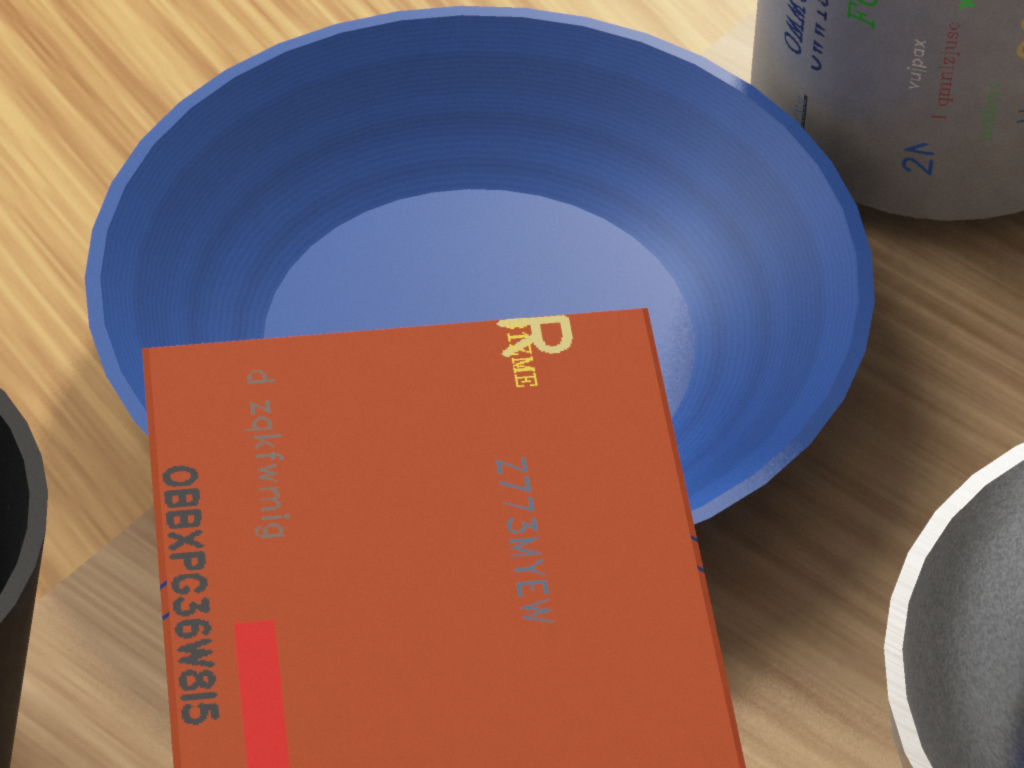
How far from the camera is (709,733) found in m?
0.358

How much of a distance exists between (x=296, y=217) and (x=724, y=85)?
0.300ft

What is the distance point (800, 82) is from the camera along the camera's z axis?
27.52 inches

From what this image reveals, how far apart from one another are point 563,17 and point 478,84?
2.3 cm

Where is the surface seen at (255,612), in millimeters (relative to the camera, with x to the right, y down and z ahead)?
(-27, 24, 368)

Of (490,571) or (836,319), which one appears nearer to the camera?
(490,571)

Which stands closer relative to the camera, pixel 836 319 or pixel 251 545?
pixel 251 545

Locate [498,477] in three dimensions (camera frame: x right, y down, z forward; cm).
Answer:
(-0.1, 1.0, 38.1)

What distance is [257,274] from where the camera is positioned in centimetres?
69.1

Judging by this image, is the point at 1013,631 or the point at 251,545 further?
the point at 1013,631

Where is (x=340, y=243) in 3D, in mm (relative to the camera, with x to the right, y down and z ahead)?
(-35, -29, 700)

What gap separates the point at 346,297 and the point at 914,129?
0.118 metres

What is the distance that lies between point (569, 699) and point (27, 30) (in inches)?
16.52

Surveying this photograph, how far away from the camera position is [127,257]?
0.672 meters

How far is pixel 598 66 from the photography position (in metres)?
0.714

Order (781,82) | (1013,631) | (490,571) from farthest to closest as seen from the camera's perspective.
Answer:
(781,82) > (1013,631) > (490,571)

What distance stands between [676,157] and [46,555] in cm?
15.5

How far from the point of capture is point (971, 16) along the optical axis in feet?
2.181

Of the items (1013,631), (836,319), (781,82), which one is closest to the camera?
(1013,631)

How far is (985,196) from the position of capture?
0.701 metres

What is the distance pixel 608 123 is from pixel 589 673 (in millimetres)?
359

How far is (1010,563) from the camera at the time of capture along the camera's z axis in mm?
615

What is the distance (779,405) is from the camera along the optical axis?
0.654 meters
